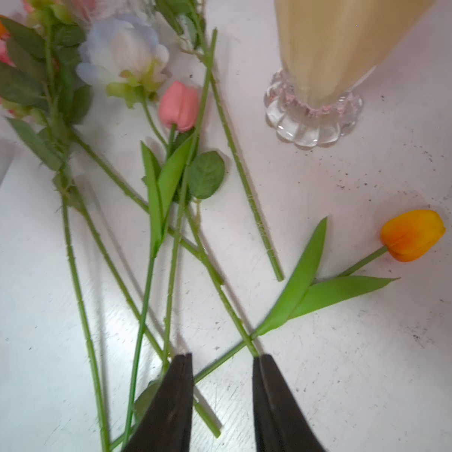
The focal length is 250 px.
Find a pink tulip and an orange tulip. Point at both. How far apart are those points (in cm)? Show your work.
Pink tulip: pixel (179, 106), depth ≈ 24.3 cm
Orange tulip: pixel (412, 235), depth ≈ 20.3 cm
Difference across the image ≈ 22.6 cm
Depth difference = 24.3 - 20.3 = 4.0 cm
Distance = √(difference across the image² + depth difference²) = √(22.6² + 4.0²) = 23.0 cm
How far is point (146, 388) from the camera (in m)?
0.227
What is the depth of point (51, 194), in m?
0.282
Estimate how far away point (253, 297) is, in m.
0.236
